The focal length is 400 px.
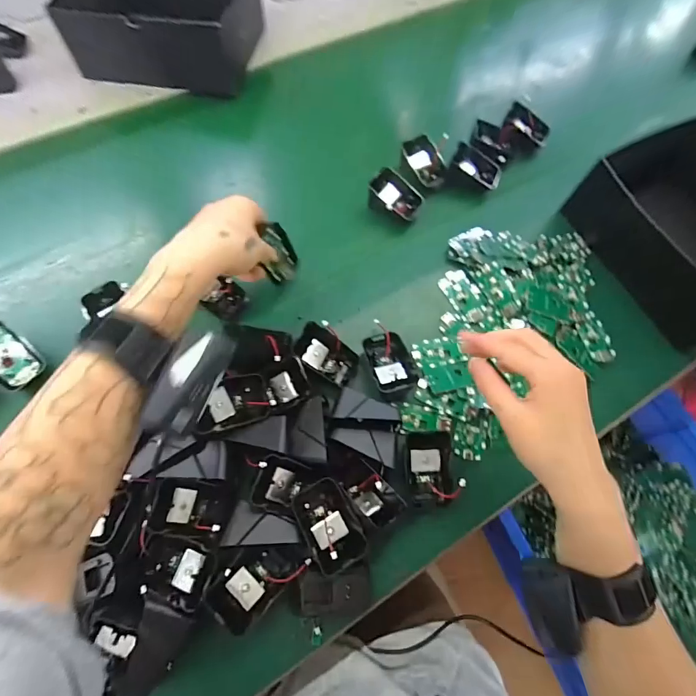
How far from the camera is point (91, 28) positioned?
0.53 metres

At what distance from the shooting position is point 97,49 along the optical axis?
0.55m

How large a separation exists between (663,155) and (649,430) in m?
0.49

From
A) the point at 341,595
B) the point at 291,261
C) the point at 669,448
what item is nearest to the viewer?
the point at 341,595

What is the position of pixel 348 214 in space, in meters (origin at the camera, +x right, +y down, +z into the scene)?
(0.001, -0.242, 0.728)

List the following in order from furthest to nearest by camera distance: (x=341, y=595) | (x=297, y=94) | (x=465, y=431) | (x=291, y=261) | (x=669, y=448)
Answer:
(x=669, y=448) > (x=297, y=94) > (x=291, y=261) > (x=465, y=431) > (x=341, y=595)

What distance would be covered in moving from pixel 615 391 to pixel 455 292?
24.5cm

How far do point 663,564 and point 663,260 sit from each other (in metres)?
0.50

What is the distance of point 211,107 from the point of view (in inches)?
24.71

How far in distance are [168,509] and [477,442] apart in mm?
292

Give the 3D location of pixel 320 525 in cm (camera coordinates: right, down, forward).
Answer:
(-2.4, 15.2, 34.5)

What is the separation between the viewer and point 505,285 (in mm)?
450

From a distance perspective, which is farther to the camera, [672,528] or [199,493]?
[672,528]

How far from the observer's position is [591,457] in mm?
285

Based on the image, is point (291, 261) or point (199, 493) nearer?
point (199, 493)

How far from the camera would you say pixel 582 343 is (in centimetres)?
45.0

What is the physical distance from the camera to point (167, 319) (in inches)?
10.67

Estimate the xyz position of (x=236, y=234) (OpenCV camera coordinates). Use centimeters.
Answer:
(-8.8, -9.0, 31.6)

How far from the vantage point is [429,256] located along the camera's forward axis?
0.50 m

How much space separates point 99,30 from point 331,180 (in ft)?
1.22

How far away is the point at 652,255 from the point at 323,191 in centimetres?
50.7

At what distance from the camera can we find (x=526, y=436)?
296 mm
